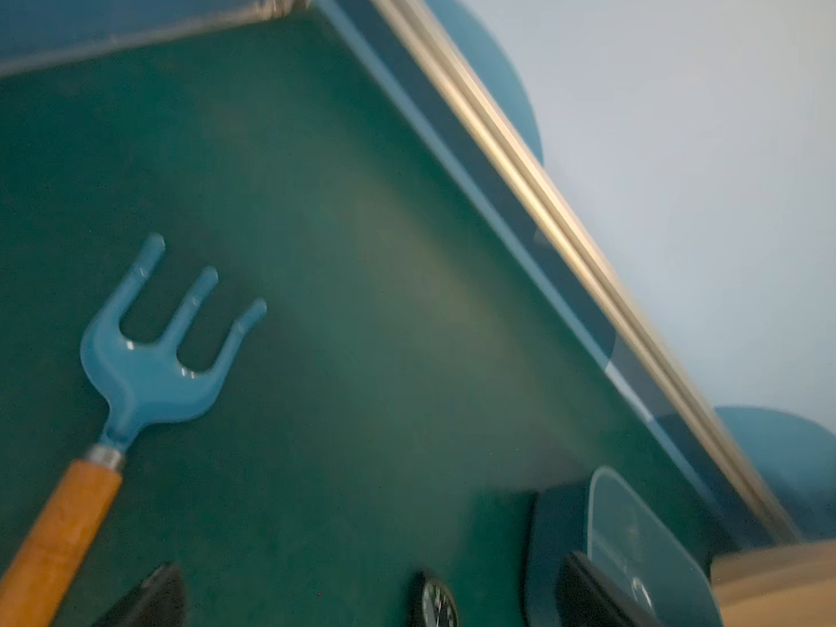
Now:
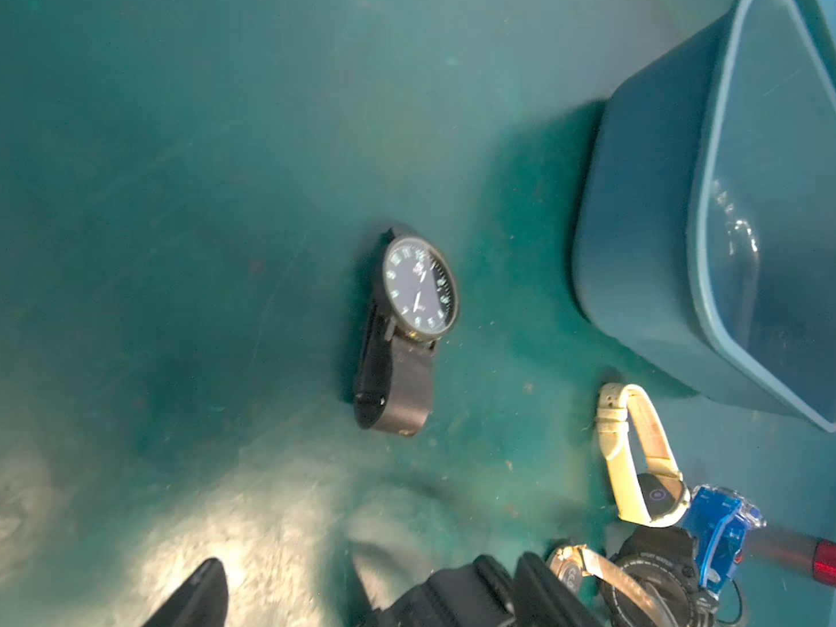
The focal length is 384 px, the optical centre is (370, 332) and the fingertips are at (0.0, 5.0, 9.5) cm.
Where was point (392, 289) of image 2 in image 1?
[425, 614]
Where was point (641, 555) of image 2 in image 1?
out of view
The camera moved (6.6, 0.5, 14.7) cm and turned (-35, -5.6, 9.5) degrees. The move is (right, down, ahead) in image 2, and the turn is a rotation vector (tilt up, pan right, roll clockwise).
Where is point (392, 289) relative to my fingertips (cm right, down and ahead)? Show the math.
Same point in image 1: (425, 614)
Lens distortion: small
Without the rotation = (425, 614) rotated by (35, 5.6, -9.5) degrees = (471, 331)
Parallax in x = 471 − 392 = 79 px
Pixels from centre = 471 − 370 = 101 px
Depth = (focal length × move right − pixels from centre × move ahead) ÷ parallax = (384 × 6.6 − 101 × 14.7) ÷ 79 = (2534.4 − 1484.7) ÷ 79 = 1049.7 ÷ 79 = 13.3 cm
Right of the camera = (x − centre x) × depth ÷ focal length = (392 − 370) × 13.3 ÷ 384 = 0.8 cm
Down from the camera = (y − centre y) × depth ÷ focal length = (289 − 332) × 13.3 ÷ 384 = -1.5 cm
From the fingertips = (right, down, depth) − fingertips = (0.8, -1.5, 13.3) − (0.0, 5.0, 9.5) = (0.8, -6.5, 3.8) cm
Between the fingers? no
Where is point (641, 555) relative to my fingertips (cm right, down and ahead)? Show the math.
Same point in image 1: out of view, so can't triangulate
Depth by eye ≈ 22.2 cm
Right of the camera ≈ 15.8 cm
Down from the camera ≈ 12.1 cm
From the fingertips = (right, down, depth) − fingertips = (15.8, 12.1, 22.2) − (0.0, 5.0, 9.5) = (15.8, 7.1, 12.7) cm
Between the fingers? no
